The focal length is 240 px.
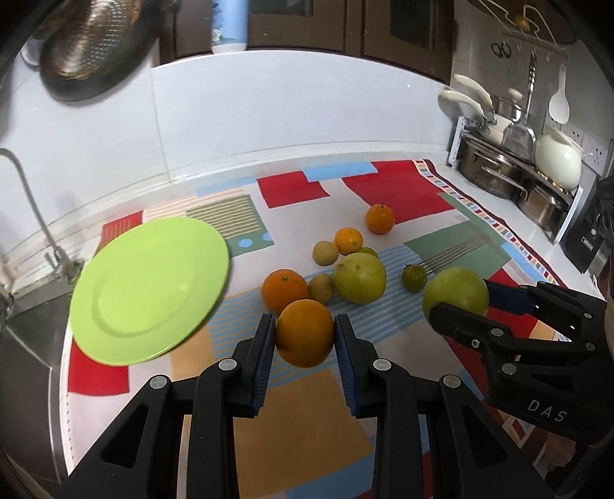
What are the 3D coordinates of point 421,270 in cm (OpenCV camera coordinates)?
(12.4, 1.0, 22.7)

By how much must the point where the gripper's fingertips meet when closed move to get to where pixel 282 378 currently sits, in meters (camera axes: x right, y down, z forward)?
(-0.017, 0.058, 0.039)

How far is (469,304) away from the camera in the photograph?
0.117 m

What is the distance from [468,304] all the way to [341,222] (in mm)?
227

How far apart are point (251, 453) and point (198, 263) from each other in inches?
7.81

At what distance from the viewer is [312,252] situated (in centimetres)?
25.9

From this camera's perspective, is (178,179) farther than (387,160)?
No

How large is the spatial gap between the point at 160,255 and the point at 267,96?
0.976 ft

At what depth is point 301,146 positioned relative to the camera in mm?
407

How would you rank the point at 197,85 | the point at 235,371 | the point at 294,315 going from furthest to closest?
the point at 197,85
the point at 294,315
the point at 235,371

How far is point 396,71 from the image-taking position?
353mm

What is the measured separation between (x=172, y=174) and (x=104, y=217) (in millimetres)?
152

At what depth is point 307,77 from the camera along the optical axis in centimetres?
31.7

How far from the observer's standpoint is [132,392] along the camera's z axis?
14.1 centimetres

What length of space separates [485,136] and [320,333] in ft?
2.289

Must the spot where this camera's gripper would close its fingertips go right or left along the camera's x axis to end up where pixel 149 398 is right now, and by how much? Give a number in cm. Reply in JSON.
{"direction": "left", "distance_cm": 5.0}

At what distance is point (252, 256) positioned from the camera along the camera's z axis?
0.885 ft

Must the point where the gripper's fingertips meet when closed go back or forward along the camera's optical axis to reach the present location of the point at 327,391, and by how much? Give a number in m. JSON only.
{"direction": "forward", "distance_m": 0.032}

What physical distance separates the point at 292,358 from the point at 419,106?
0.602m

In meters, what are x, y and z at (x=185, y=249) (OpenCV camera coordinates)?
(-0.148, -0.014, 0.267)

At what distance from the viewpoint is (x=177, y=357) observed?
17.4cm

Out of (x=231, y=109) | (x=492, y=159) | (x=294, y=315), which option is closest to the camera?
(x=294, y=315)

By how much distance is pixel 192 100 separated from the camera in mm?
271

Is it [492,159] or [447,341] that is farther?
[492,159]

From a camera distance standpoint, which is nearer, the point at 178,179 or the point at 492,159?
the point at 178,179

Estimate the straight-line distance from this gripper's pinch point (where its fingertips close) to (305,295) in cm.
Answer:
7.6

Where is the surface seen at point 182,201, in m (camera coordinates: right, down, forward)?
(-0.202, -0.098, 0.345)
